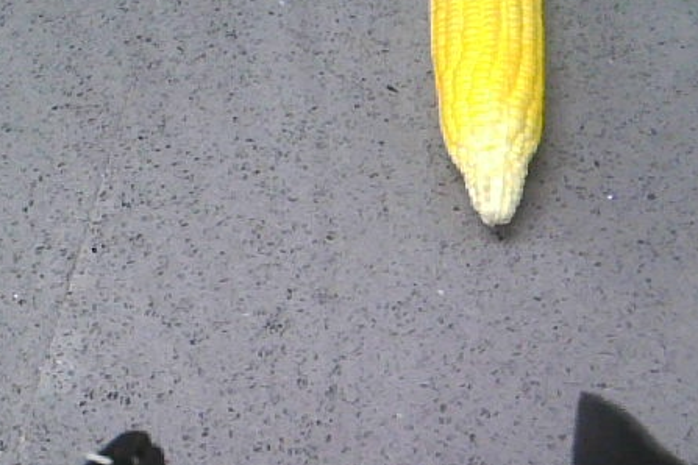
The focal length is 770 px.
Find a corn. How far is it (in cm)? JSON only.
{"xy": [486, 49], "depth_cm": 31.5}
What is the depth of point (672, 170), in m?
0.34
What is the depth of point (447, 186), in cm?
33.3
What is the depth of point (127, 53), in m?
0.38
